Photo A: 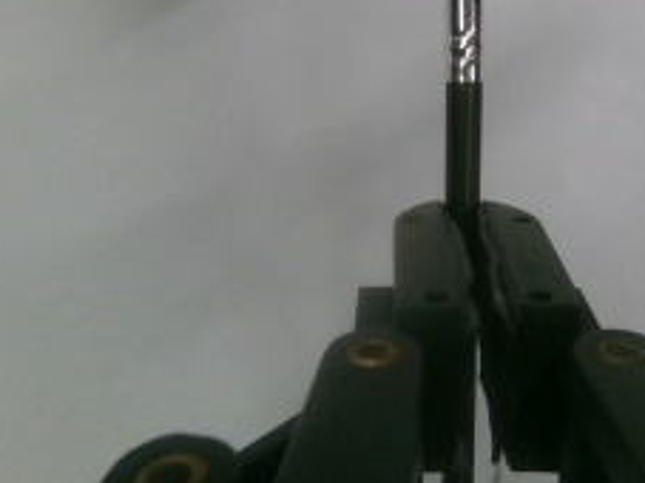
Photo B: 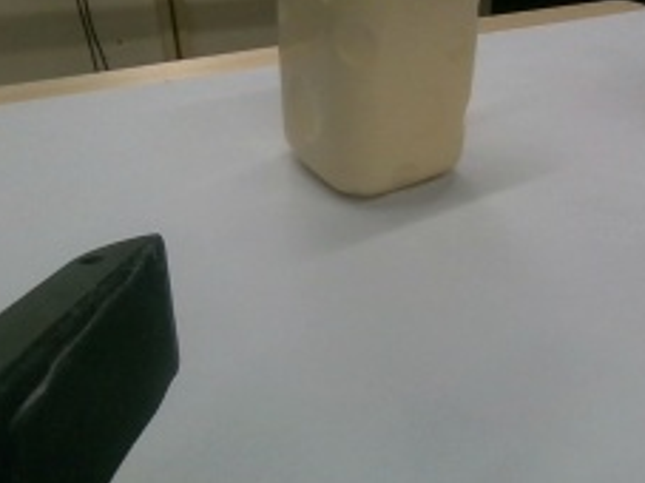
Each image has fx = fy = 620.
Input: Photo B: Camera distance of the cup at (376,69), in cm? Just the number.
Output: 27.0
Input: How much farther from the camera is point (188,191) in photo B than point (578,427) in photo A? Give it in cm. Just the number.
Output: 25.7
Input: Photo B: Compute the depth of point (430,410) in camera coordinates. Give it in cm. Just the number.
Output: 20.9
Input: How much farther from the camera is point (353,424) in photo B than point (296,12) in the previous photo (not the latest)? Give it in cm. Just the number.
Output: 3.7
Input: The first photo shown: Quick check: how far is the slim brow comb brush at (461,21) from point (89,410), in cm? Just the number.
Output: 12.3
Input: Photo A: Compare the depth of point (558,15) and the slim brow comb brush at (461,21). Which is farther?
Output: point (558,15)
